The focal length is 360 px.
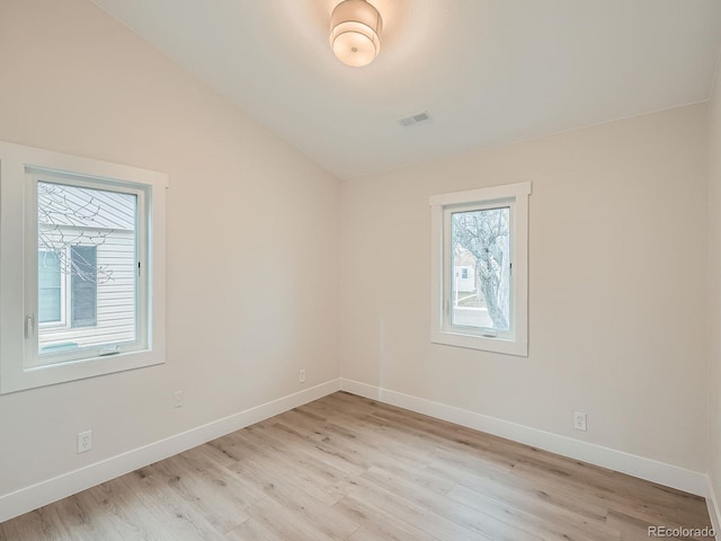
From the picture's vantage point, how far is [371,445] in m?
2.87

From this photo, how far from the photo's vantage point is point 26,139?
6.85 ft

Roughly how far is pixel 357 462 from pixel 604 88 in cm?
303

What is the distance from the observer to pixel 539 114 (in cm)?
258

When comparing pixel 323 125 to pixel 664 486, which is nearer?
pixel 664 486

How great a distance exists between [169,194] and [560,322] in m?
3.15

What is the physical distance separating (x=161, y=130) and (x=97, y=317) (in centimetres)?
143

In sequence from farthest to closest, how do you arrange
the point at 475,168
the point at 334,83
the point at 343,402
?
the point at 343,402, the point at 475,168, the point at 334,83

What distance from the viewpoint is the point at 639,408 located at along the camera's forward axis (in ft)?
7.93

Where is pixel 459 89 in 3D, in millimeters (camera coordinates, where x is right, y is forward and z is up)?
(692, 2496, 1270)

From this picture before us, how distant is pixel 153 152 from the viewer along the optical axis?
263 centimetres

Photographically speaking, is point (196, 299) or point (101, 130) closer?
point (101, 130)

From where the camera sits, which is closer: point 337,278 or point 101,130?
point 101,130

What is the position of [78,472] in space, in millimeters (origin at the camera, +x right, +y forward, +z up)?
(-1787, 2250, -1280)

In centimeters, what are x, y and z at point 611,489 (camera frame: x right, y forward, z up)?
(160, 227, -140)

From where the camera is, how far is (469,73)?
235cm

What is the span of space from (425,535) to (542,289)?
6.25ft

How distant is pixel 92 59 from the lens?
234cm

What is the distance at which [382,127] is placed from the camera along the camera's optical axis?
3.07 metres

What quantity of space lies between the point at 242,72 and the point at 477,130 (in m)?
1.89

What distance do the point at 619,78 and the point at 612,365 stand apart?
1891mm

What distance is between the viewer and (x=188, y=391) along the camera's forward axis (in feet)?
9.33

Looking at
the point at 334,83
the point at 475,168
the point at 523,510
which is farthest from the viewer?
the point at 475,168
